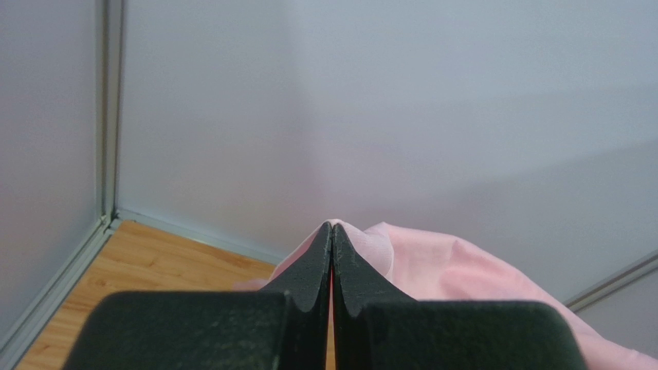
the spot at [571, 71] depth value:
48.4 cm.
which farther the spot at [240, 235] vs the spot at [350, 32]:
The spot at [240, 235].
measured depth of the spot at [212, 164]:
61.9 cm.
